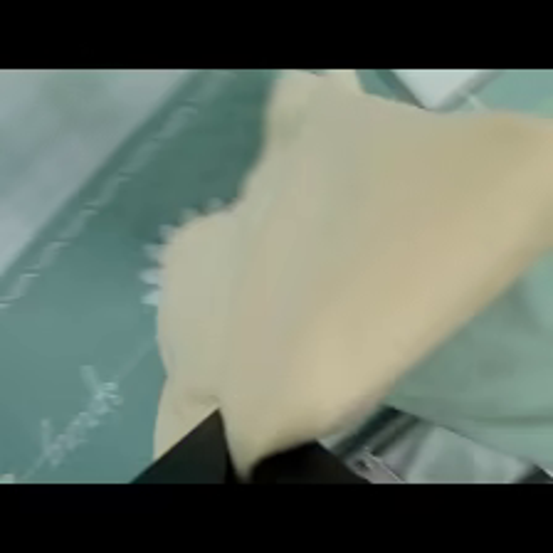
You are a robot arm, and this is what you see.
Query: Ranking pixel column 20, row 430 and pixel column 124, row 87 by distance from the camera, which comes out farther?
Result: The more distant is pixel column 20, row 430.
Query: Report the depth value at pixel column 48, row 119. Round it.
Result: It's about 47 centimeters away.
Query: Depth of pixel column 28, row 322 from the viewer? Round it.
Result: Somewhere near 50 centimeters.
